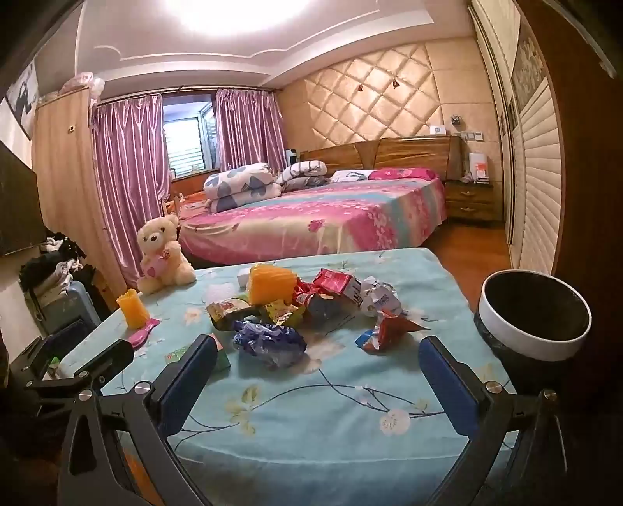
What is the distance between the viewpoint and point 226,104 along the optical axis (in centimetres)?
239.4

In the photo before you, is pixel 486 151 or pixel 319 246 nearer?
pixel 319 246

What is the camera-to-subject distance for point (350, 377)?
22.9 centimetres

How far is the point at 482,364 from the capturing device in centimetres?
19.8

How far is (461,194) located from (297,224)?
68.48 inches

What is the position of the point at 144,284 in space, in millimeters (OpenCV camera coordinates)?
(-436, 41, 497)

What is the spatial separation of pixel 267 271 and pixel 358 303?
0.13 metres

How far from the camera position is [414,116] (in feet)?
6.72

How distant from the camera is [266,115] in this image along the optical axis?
9.319 ft

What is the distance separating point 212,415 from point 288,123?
3.60 metres

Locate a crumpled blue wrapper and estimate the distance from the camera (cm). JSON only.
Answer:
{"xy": [271, 341], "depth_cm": 24.6}

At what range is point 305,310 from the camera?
12.44 inches

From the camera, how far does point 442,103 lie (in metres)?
1.81

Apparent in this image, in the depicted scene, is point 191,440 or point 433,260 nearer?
point 191,440

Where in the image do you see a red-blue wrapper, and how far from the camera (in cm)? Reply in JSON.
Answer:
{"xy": [384, 331], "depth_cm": 25.0}

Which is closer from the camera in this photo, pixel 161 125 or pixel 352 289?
pixel 352 289

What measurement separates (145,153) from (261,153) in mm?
1545

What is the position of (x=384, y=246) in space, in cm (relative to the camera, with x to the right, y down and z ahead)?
(27.7, -9.1, 95.3)

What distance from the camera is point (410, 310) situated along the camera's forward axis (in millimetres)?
311
